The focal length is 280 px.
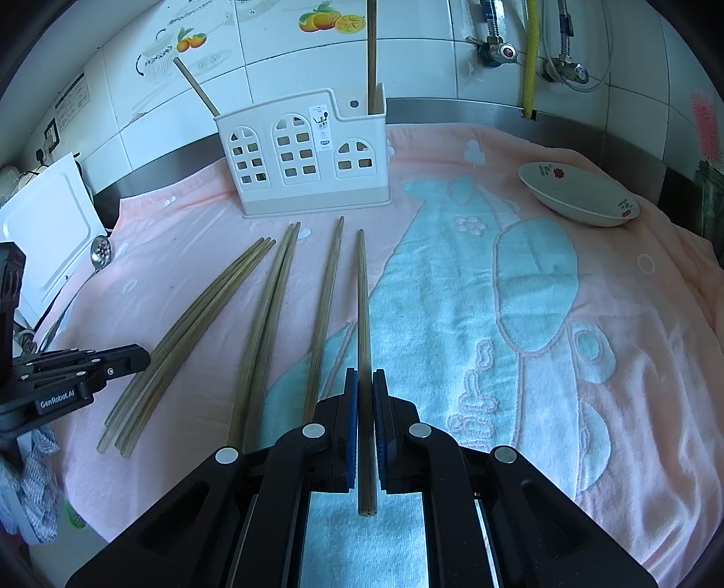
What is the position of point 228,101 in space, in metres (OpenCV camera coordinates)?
(-0.226, -0.349, 0.336)

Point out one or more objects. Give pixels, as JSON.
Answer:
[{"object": "yellow hose", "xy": [530, 54]}, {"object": "white board", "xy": [45, 235]}]

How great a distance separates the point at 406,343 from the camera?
0.169 m

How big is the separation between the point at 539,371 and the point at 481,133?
1.229 feet

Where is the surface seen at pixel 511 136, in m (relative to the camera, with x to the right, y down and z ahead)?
(0.234, -0.268, 0.328)

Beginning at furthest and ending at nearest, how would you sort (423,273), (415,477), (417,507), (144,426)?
(423,273) → (144,426) → (417,507) → (415,477)

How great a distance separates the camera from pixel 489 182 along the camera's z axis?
336mm

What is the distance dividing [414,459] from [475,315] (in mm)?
128

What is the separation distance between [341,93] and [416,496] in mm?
375

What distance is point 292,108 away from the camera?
0.222m

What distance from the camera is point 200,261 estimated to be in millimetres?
269

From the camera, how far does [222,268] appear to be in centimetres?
25.2

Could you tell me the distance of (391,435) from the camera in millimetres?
78

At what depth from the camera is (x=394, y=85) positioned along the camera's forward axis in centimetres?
32.7

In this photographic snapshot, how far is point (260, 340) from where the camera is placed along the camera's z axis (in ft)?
0.588

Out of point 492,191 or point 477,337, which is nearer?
point 477,337

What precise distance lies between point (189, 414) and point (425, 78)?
50.0 centimetres

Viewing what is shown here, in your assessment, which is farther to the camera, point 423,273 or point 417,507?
point 423,273
